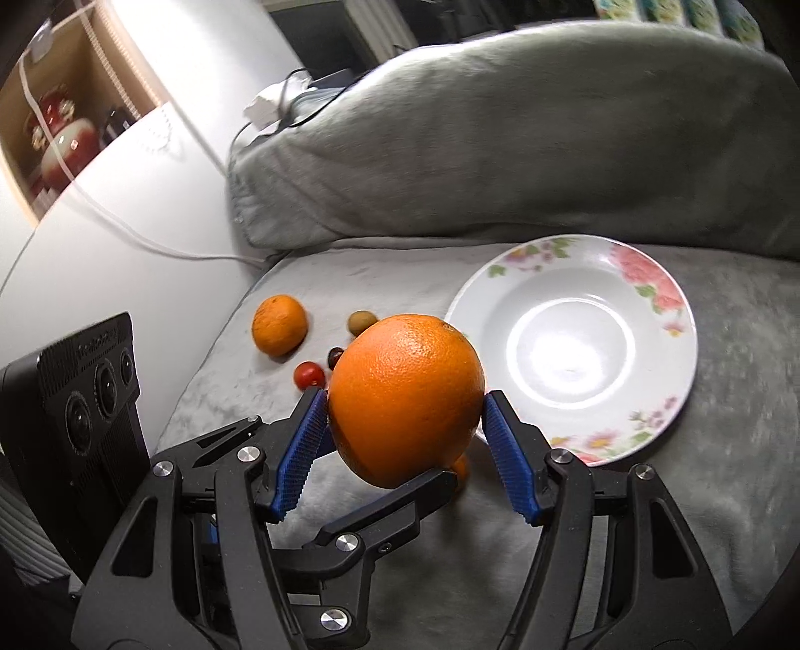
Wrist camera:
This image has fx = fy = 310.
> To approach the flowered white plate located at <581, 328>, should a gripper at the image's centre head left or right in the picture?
right
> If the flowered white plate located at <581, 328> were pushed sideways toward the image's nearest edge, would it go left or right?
right
